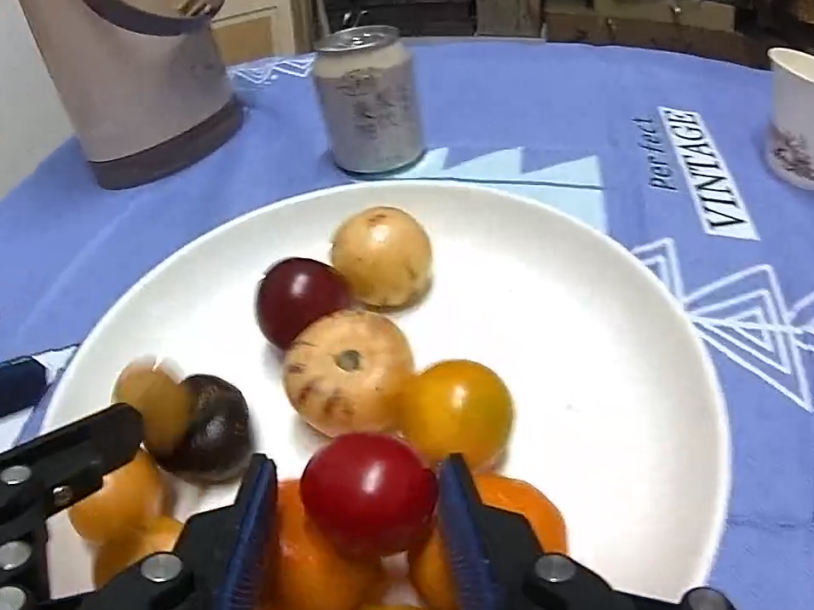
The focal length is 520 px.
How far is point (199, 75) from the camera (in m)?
0.390
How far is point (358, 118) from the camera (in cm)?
30.5
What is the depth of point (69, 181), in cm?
46.0
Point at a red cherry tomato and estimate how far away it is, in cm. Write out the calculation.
Position in the image: (368, 492)
Opposite edges: (328, 444), (413, 545)
Span in the image = √((413 − 328)² + (545 − 444)²) = 132 px
Real span ≈ 3.1 cm
Distance = focal length × real span ÷ span in the image = 520 × 3.1 ÷ 132 = 12.2 cm
